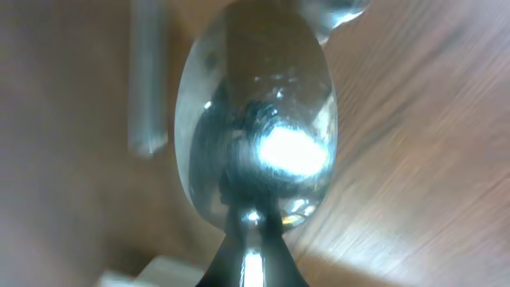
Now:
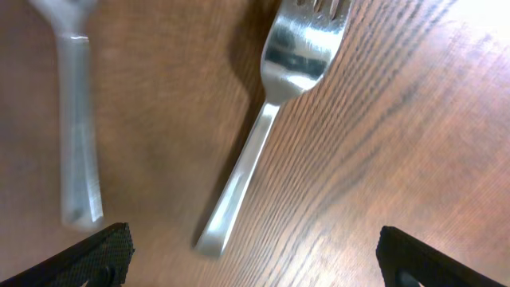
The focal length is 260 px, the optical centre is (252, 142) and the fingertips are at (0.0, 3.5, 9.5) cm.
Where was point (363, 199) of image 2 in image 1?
[392, 153]
